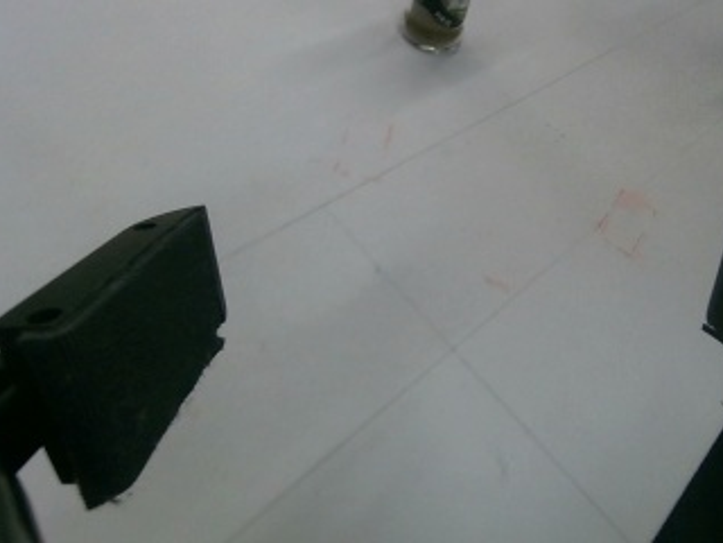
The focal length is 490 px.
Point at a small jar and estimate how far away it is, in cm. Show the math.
Location: (428, 39)
Edge pixels: (403, 27), (462, 27)
Size in pixels = 462 − 403 = 59 px
Real size ≈ 3.6 cm
Distance from the camera = focal length × real size / size in pixels = 490 × 3.6 / 59 = 29.9 cm
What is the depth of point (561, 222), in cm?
26.5
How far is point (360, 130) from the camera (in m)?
0.27
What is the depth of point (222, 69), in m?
0.26
